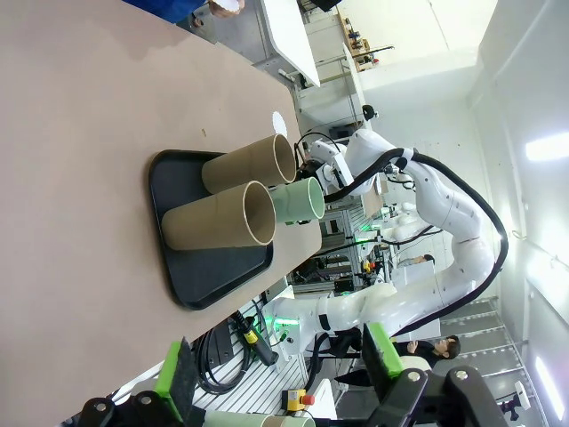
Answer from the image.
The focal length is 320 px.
1. Point (269, 299) is how far from the camera? Report lengths in cm.
106.5
2. How far back from the lens is point (527, 37)? Report lengths in cm.
198.3
3. Depth of point (237, 205) from the viewer? Report lengths in cm.
39.7
4. What's the depth of point (505, 140) in this frame? Report lengths in cm.
304.0
5. Point (456, 28) closer than point (100, 214)? Reply YES or NO.
NO
6. Distance, point (505, 140) to point (237, 205)? Report lengths in cm.
382.9
7. How far away does point (197, 76) sit from the point where this was shot? Report lengths in cm.
57.1
